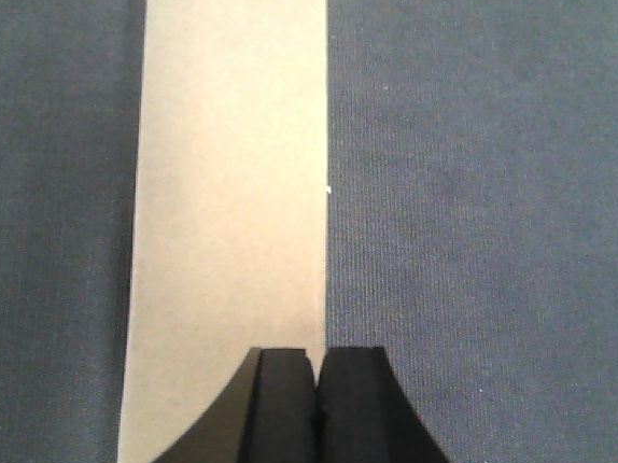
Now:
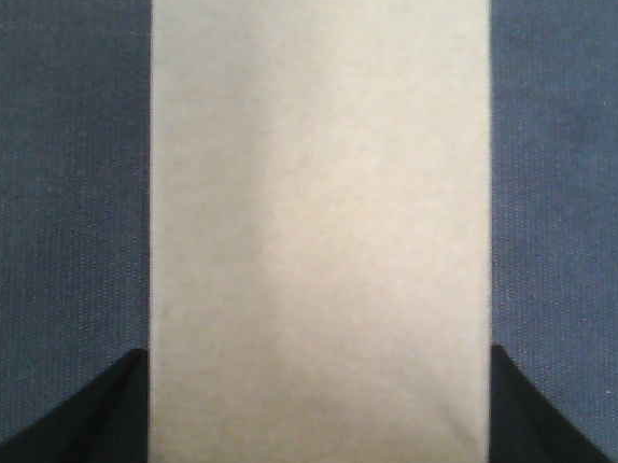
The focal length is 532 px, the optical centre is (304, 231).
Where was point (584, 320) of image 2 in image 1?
[459, 333]
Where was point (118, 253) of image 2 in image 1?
[89, 281]
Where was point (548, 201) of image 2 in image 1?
[429, 241]
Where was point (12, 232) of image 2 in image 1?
[0, 263]
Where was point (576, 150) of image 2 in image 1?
[449, 203]
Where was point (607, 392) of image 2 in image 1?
[480, 390]
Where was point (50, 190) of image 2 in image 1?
[34, 229]
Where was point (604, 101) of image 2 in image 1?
[468, 168]
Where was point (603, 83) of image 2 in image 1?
[467, 155]
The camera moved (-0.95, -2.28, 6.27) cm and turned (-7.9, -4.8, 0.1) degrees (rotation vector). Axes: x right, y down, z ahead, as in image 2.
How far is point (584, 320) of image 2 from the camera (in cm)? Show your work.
In image 1: (459, 333)
Lens distortion: small
Without the rotation = (459, 333) rotated by (7.9, 4.8, -0.1) degrees = (506, 260)
Shift in x = 506 − 584 = -78 px
Pixels from centre = 506 − 304 = 202 px
Depth = (focal length × move right − pixels from centre × move ahead) / shift = (532 × (-0.95) − 202 × 6.27) / (-78) = (-505.4 − 1266.54) / (-78) = -1771.94 / (-78) = 22.7 cm
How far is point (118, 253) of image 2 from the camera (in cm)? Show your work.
In image 1: (89, 281)
Lens distortion: small
Without the rotation = (89, 281) rotated by (7.9, 4.8, -0.1) degrees = (140, 207)
Shift in y = 207 − 253 = -46 px
Pixels from centre = 207 − 231 = -24 px
Depth = (focal length × move down − pixels from centre × move ahead) / shift = (532 × (-2.28) − (-24) × 6.27) / (-46) = (-1212.96 − (-150.48)) / (-46) = -1062.48 / (-46) = 23.1 cm
